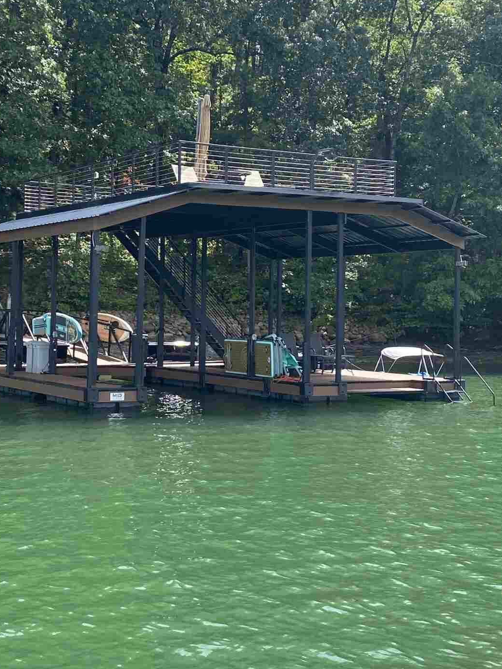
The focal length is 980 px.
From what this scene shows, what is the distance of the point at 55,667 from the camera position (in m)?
7.01

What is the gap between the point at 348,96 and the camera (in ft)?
150

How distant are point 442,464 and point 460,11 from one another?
35495 mm

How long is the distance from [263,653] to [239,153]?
36854 millimetres

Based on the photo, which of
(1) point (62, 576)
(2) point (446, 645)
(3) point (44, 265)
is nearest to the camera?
(2) point (446, 645)

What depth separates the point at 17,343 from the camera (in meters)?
26.6

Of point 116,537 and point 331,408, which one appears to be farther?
point 331,408

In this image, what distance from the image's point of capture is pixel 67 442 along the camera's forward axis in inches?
680

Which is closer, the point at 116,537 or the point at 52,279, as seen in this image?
the point at 116,537

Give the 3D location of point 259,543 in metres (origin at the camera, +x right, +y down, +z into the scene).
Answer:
(0.09, 2.22, 10.49)

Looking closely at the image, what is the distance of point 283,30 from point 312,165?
22419mm

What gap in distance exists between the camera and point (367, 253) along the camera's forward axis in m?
29.1

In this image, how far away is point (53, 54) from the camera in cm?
4006

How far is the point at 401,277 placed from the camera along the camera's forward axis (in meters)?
42.5

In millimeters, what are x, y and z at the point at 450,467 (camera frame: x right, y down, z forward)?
(3098, 2066, 15387)

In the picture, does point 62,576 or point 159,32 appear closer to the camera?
point 62,576

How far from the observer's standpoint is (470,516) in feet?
39.3

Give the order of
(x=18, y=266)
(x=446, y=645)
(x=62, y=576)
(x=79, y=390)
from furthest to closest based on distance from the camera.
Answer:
1. (x=18, y=266)
2. (x=79, y=390)
3. (x=62, y=576)
4. (x=446, y=645)

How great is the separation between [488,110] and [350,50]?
6.67m

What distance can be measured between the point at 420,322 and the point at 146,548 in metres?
33.6

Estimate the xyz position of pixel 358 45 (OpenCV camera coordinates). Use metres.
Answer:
(4.85, -12.99, 43.52)

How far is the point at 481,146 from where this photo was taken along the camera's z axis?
131ft

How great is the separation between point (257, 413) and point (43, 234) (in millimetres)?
6333
